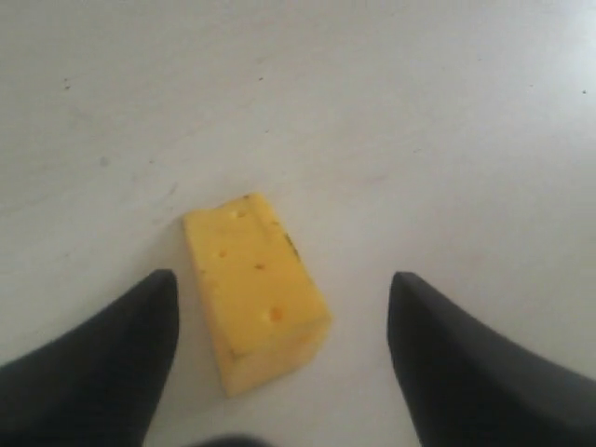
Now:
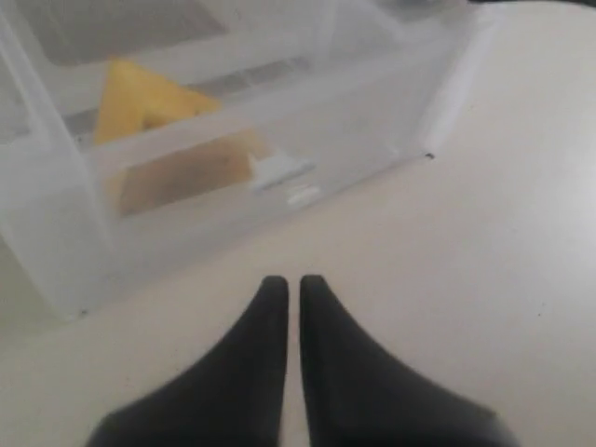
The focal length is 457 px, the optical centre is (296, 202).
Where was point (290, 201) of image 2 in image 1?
out of view
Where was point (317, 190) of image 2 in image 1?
out of view
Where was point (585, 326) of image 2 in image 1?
out of view
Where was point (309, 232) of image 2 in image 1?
out of view
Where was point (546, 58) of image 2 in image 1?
out of view
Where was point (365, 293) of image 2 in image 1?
[367, 34]
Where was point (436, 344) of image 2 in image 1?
[459, 107]
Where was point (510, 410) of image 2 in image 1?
[546, 192]
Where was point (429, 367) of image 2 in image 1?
[448, 136]
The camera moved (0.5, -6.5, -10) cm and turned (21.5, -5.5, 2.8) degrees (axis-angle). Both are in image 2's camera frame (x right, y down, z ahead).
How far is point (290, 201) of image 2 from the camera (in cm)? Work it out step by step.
Match in image 1: out of view, so can't triangulate
Estimated depth: about 38.4 cm
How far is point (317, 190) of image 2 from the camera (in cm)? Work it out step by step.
Match in image 1: out of view, so can't triangulate
Estimated depth: about 39.7 cm
